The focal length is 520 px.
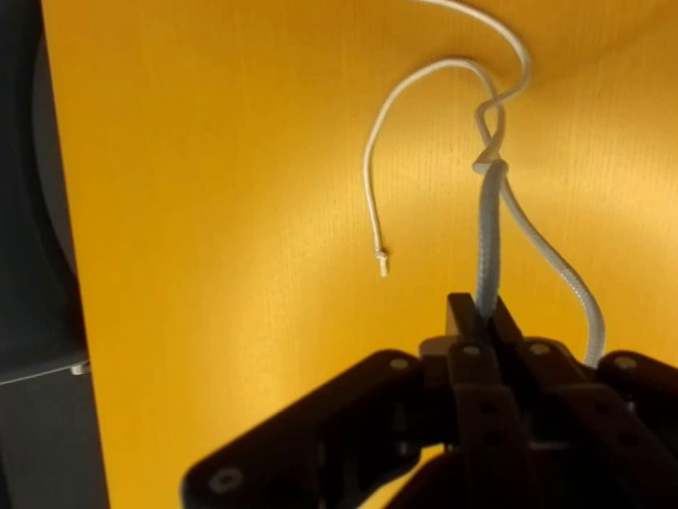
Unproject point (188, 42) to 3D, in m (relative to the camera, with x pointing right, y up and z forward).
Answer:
(-0.147, 0.208, 0.526)

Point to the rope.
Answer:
(489, 232)

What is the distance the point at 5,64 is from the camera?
2.085 ft

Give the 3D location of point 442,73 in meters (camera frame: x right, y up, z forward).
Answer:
(0.092, 0.161, 0.456)

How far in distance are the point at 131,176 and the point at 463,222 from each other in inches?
14.66

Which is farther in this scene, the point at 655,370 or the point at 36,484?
the point at 36,484

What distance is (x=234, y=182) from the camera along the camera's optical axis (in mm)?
562

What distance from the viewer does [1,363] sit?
0.707m

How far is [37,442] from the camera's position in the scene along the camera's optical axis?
2578 mm

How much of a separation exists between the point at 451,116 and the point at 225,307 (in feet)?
1.107

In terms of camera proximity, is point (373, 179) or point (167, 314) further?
point (167, 314)

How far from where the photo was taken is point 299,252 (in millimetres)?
564

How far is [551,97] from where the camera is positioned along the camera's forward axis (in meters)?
0.434

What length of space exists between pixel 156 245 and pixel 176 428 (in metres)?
0.262

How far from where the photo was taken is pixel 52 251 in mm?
748

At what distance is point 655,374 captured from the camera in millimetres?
111

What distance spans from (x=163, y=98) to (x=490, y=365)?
0.523 meters

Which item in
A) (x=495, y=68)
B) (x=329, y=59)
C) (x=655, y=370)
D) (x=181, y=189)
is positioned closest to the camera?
(x=655, y=370)
